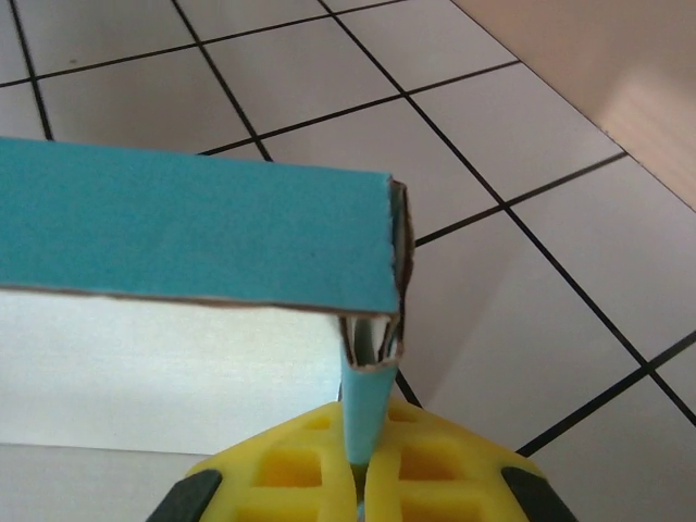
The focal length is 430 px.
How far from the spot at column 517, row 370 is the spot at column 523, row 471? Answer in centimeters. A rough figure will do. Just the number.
13
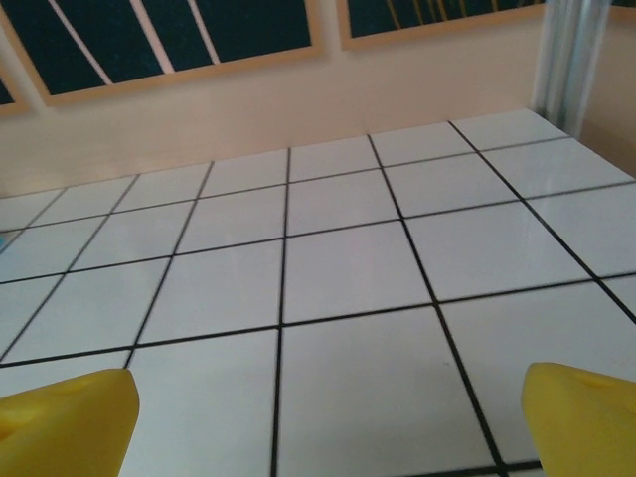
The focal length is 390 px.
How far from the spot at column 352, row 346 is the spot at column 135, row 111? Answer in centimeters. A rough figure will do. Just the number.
40
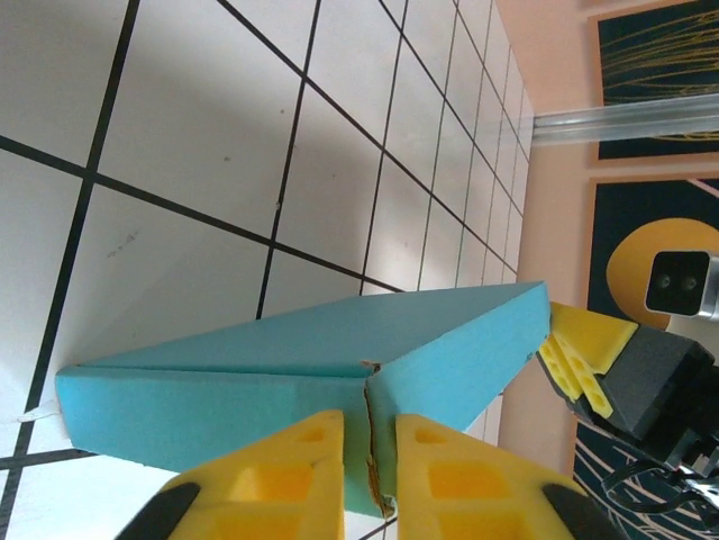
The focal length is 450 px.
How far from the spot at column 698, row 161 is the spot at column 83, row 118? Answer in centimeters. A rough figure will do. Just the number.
84
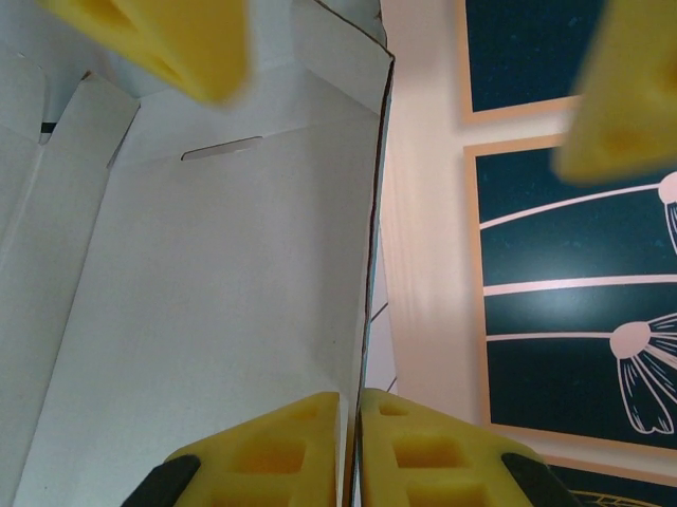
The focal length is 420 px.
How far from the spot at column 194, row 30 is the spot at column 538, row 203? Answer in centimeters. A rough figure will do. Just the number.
40
